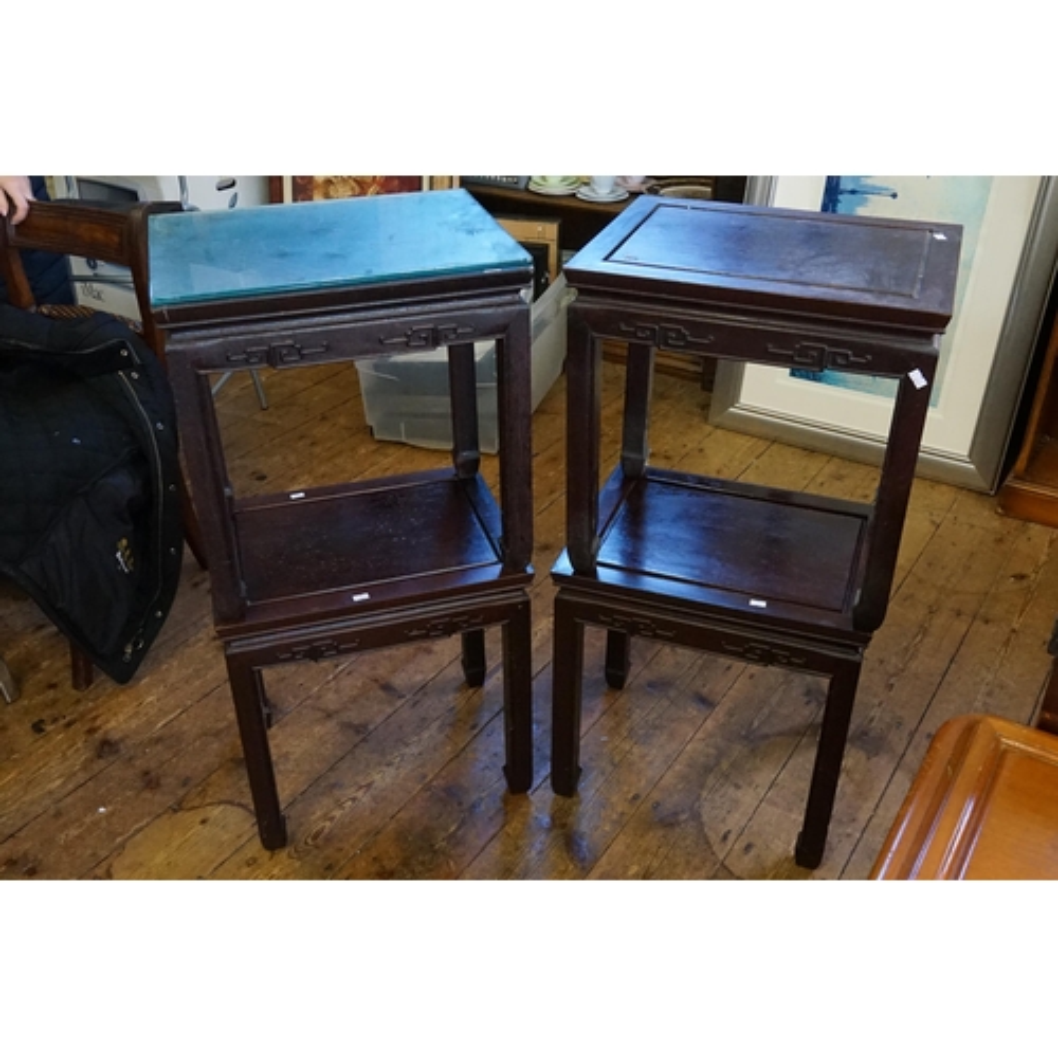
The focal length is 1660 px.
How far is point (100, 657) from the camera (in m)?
2.520
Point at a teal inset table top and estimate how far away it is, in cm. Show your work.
Position in the image: (326, 248)
Endpoints: (153, 261), (508, 235)
Apparent size = √((508 - 153)² + (261 - 235)²) = 356 px
Real size ≈ 43.6 cm
Distance = focal length · real size / apparent size = 1660 · 43.6 / 356 = 203.3 cm
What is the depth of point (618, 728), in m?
2.521
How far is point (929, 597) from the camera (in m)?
2.813
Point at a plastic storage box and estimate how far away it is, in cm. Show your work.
Position in the image: (426, 381)
Endpoints: (369, 422), (563, 335)
Apparent size = √((563 - 369)² + (422 - 335)²) = 213 px
Real size ≈ 42.1 cm
Distance = focal length · real size / apparent size = 1660 · 42.1 / 213 = 328.1 cm
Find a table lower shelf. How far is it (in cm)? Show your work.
Position in the image: (367, 546)
Endpoints: (242, 566), (498, 527)
Apparent size = √((498 - 242)² + (566 - 527)²) = 259 px
Real size ≈ 34.9 cm
Distance = focal length · real size / apparent size = 1660 · 34.9 / 259 = 223.7 cm
